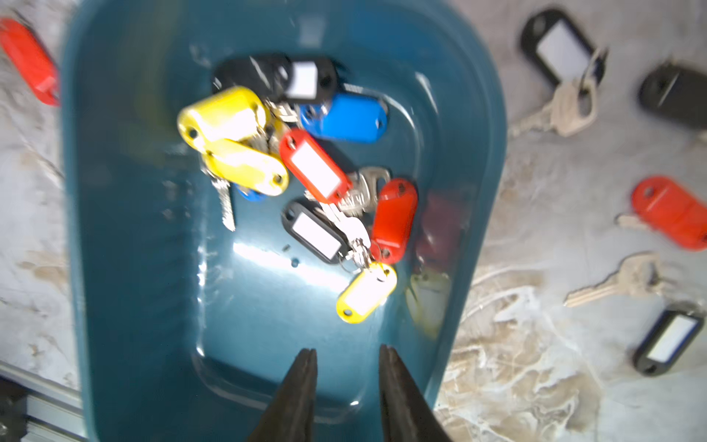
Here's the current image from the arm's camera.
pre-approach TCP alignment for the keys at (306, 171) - 0.03 meters to the left, 0.05 meters up
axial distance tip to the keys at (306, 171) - 0.08 meters
